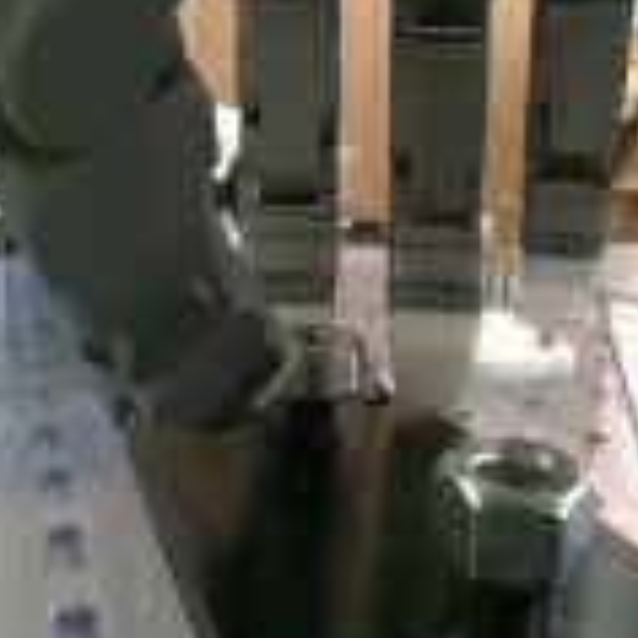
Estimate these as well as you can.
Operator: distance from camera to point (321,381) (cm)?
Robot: around 15 cm
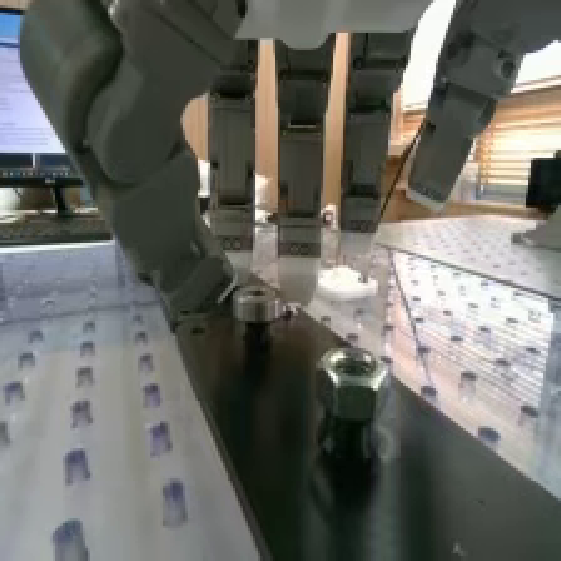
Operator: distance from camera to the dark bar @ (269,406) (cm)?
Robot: around 12 cm
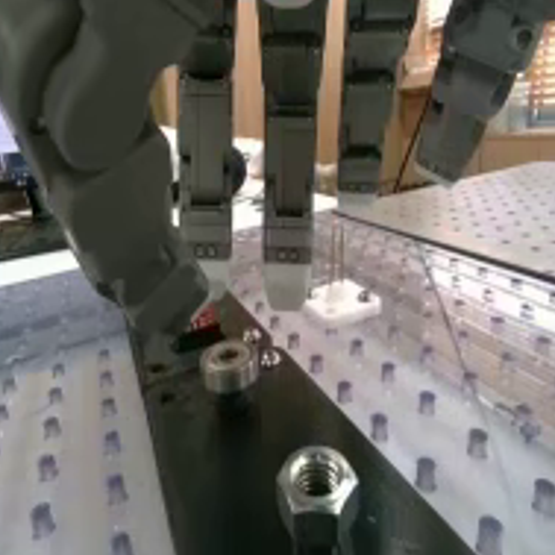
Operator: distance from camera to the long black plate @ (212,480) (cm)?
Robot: around 13 cm
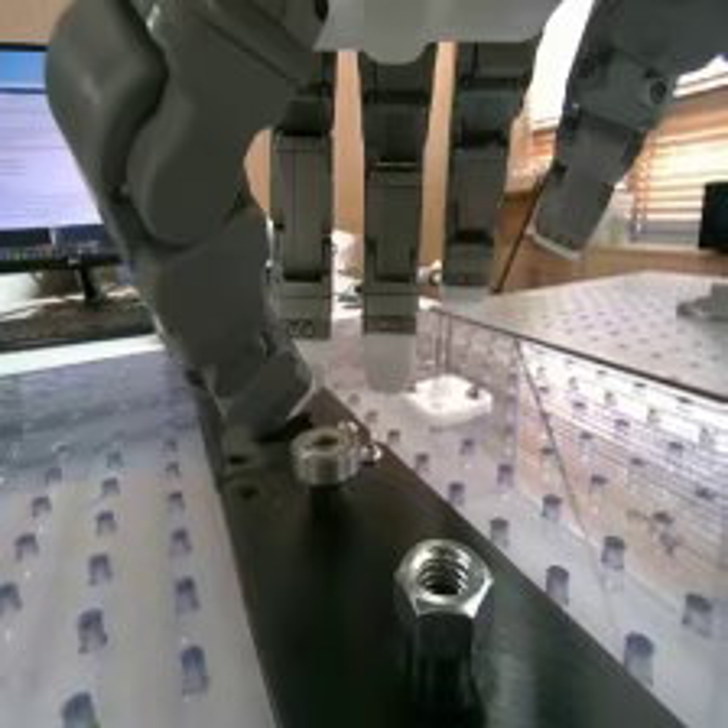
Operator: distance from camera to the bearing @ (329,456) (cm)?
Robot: around 14 cm
